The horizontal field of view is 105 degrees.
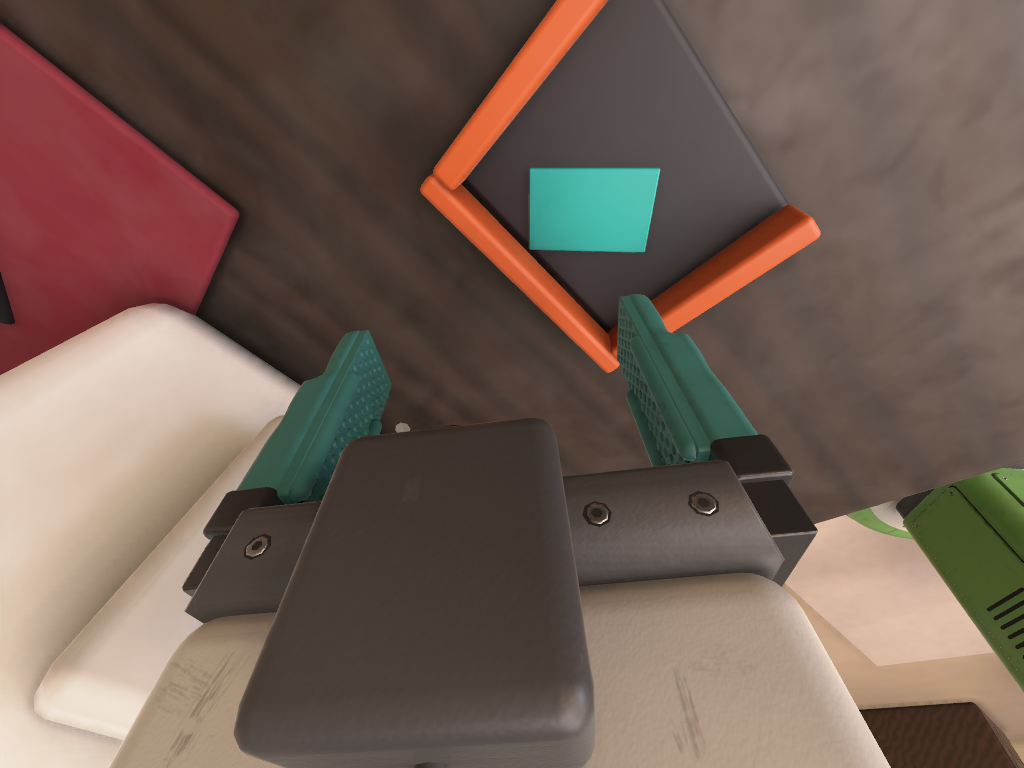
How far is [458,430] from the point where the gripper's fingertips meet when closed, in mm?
103

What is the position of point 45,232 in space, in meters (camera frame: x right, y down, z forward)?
(-0.313, -0.102, 0.265)

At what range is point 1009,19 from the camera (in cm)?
15.5

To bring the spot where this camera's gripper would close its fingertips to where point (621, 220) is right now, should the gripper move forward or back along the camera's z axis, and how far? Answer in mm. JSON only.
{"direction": "forward", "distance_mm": 53}

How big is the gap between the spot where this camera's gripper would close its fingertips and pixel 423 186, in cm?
9.4

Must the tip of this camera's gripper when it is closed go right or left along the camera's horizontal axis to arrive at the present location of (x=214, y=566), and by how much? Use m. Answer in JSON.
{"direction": "left", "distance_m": 0.046}

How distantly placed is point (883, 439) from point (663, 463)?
0.942 ft

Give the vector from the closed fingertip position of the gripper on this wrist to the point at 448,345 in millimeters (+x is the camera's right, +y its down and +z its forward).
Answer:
(-40, -12, 131)

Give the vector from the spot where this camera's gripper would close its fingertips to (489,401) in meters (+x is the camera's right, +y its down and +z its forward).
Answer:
(-0.012, 0.030, 0.159)

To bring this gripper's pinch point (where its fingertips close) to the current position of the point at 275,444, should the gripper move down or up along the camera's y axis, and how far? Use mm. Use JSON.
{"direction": "down", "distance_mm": 32}

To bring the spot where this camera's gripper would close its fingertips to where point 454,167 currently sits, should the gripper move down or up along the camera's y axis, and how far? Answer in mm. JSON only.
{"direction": "up", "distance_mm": 85}

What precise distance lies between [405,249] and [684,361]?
0.195m

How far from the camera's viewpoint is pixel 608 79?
177 millimetres

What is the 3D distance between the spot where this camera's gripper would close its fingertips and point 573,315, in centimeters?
8.3

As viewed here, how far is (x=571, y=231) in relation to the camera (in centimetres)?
21.8

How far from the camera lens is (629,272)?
0.752 ft

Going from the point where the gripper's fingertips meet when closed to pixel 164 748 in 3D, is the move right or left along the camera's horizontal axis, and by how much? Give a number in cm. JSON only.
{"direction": "left", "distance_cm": 3.8}

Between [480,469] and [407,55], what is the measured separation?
0.726 ft

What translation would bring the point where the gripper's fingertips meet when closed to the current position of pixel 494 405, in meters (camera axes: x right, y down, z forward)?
(-0.008, 0.033, 0.161)

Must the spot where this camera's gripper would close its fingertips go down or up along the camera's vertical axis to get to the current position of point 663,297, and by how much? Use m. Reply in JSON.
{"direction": "up", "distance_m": 0.034}
